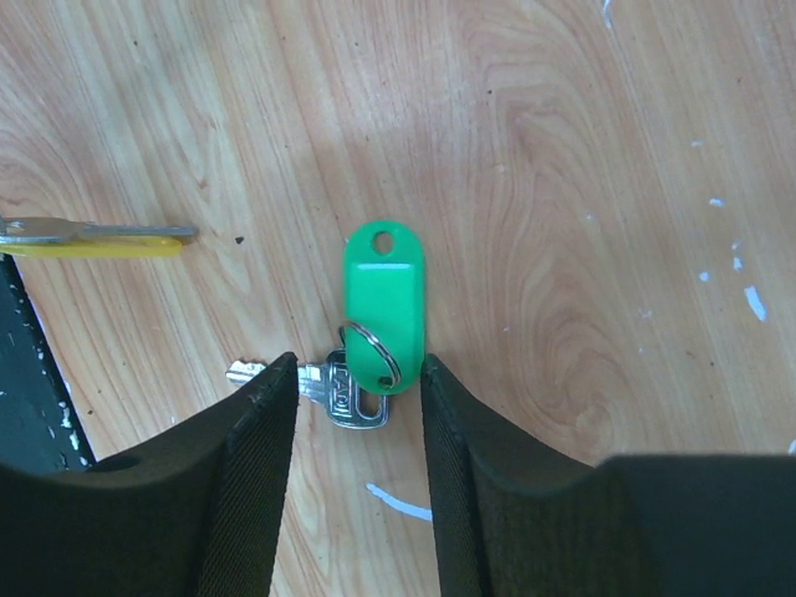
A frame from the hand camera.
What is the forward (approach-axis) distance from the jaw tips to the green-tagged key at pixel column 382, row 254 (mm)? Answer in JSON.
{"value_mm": 23}
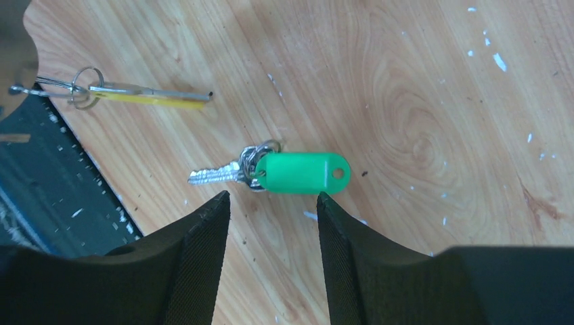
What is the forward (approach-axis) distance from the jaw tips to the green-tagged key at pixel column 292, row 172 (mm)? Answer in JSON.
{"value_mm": 11}
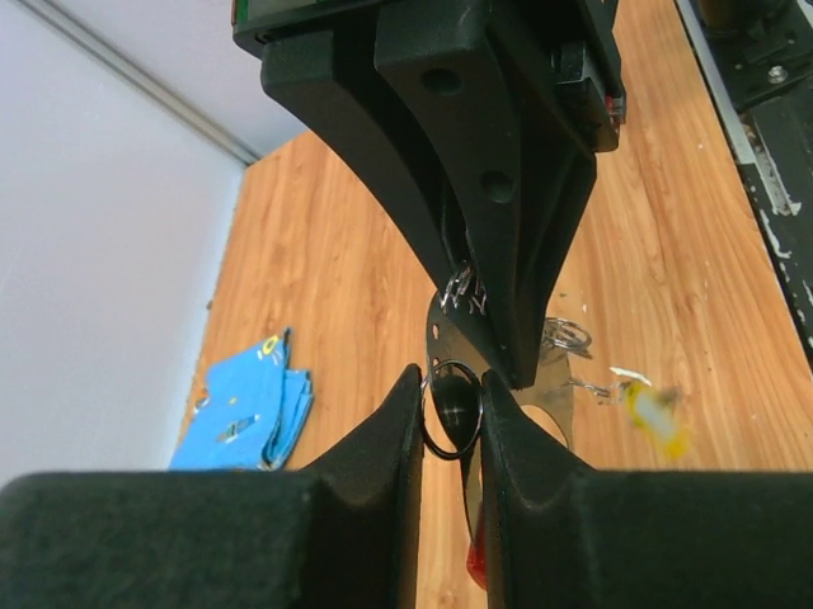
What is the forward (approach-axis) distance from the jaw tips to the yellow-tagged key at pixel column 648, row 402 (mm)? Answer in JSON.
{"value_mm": 119}
